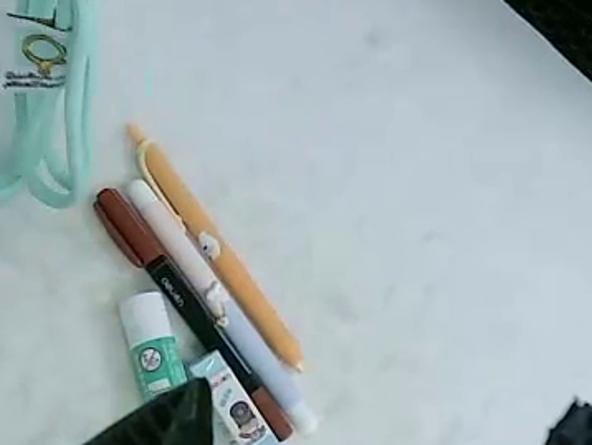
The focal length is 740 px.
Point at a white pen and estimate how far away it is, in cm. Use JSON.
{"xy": [248, 343], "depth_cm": 35.2}
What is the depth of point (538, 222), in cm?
43.7
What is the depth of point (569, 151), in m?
0.464
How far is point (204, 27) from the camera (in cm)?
40.2
